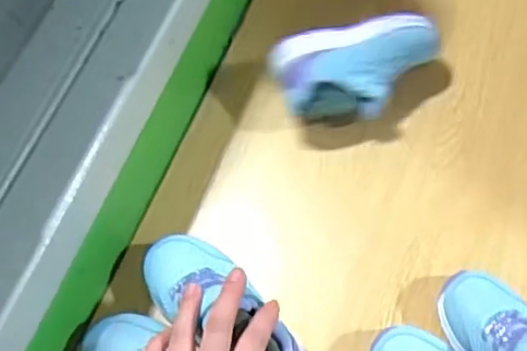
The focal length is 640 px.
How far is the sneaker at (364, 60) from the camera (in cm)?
63.5
